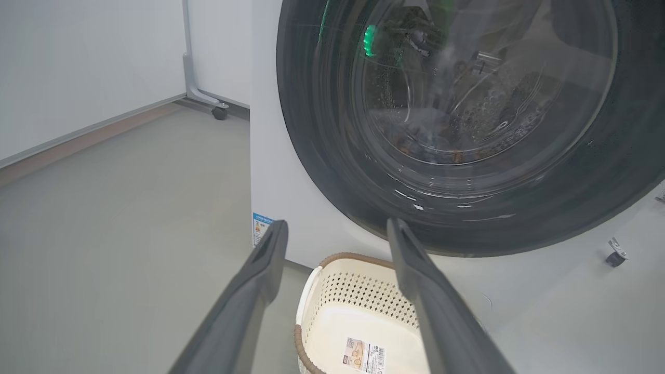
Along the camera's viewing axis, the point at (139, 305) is 406 mm out.
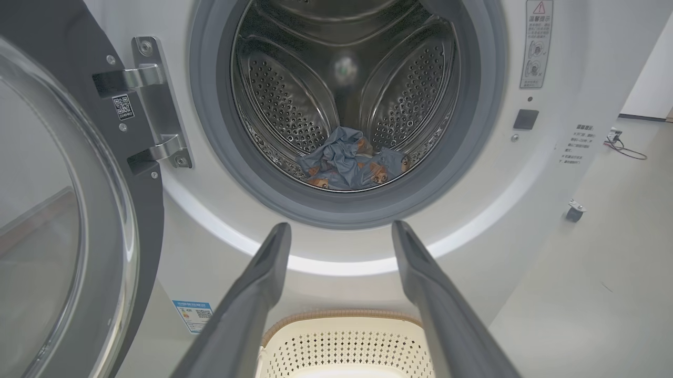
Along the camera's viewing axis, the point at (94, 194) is 183 mm out.
